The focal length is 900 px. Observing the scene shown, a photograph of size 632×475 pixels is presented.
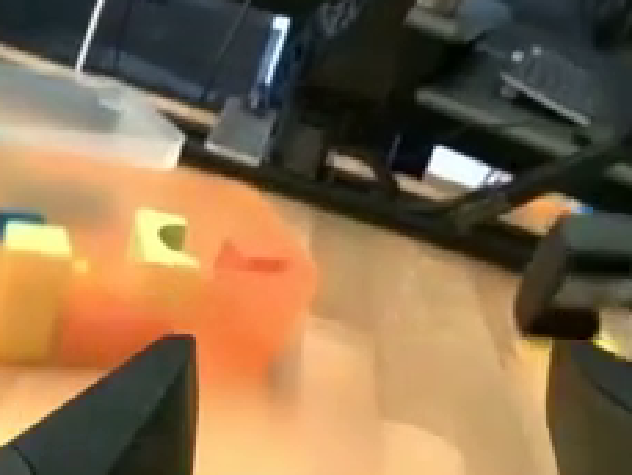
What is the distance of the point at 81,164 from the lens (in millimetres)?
530

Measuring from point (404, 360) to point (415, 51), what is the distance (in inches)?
23.46

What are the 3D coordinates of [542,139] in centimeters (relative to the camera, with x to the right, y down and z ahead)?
(26.5, -11.6, 107.0)

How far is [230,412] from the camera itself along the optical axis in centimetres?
46.4

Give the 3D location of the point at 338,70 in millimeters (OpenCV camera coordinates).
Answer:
(17, -137, 736)

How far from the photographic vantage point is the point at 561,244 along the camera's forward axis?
11.25 inches

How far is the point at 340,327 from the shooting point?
0.59m

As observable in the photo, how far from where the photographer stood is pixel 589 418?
0.10 meters

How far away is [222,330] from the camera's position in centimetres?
47.7

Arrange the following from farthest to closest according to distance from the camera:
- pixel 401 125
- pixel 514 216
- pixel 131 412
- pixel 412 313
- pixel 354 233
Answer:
1. pixel 401 125
2. pixel 514 216
3. pixel 354 233
4. pixel 412 313
5. pixel 131 412

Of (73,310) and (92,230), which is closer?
(73,310)

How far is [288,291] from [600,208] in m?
0.67

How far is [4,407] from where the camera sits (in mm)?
407

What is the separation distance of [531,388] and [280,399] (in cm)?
20.0

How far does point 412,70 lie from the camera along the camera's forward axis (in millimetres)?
1098

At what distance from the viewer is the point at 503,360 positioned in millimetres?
627

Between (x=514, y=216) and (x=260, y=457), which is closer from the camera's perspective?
(x=260, y=457)

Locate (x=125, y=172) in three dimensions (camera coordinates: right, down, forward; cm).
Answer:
(-11.7, -4.0, 54.3)

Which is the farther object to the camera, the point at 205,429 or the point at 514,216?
the point at 514,216

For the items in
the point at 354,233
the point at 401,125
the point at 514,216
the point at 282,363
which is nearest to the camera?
the point at 282,363

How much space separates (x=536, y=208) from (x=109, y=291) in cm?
64.3

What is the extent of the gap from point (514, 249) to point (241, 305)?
397 millimetres

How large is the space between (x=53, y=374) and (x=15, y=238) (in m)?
0.07
